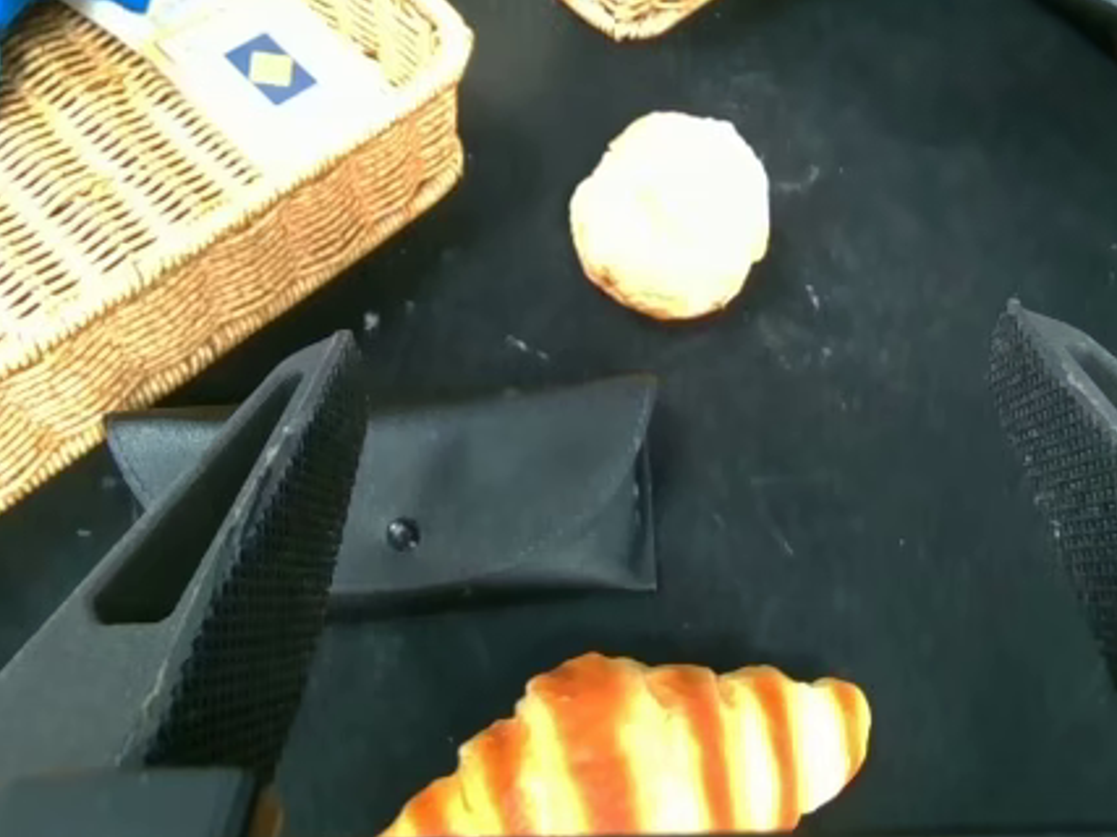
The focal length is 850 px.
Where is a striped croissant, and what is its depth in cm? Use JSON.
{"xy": [668, 749], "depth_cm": 22.9}
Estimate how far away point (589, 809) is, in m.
0.219
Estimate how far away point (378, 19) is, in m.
0.319
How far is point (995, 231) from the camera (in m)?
0.384
